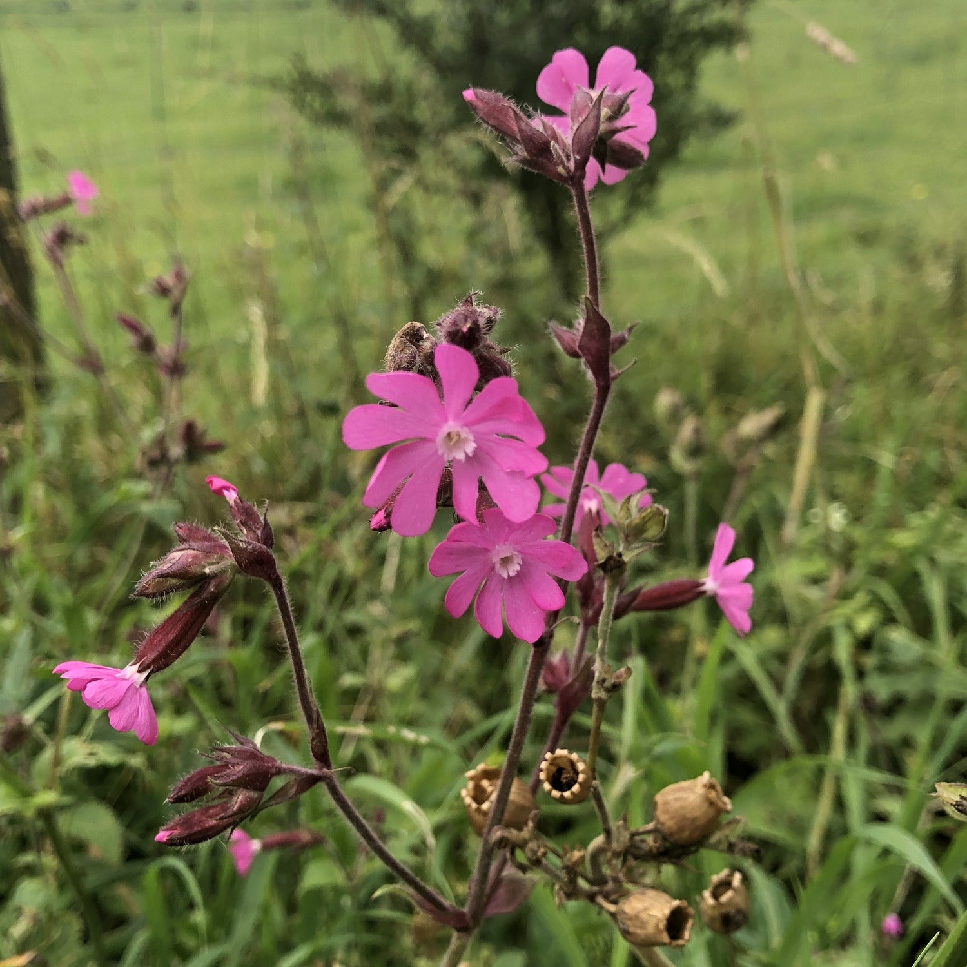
Is the gap between the camera and the dried seed capsule at (690,810) smaller than 30 centimetres? Write 1 for yes and 0 for no.
Answer:
1
How far away from the viewer does the hairy stem at (601,663) sit? [cm]
Answer:
13.7 centimetres.
I need the actual distance from the hairy stem at (601,663) to the pink petal at (383,427), not the on-screen one. [cm]
Answer:
3.8 centimetres.
Please tell me the depth of the pink petal at (383,427) as seen from the camera. [cm]
Answer:
12.7 centimetres.
Determine whether the spot at pixel (738,576) is positioned farther from the camera than the flower bud at (184,568). Write 1 for yes and 0 for no.
Answer:
1
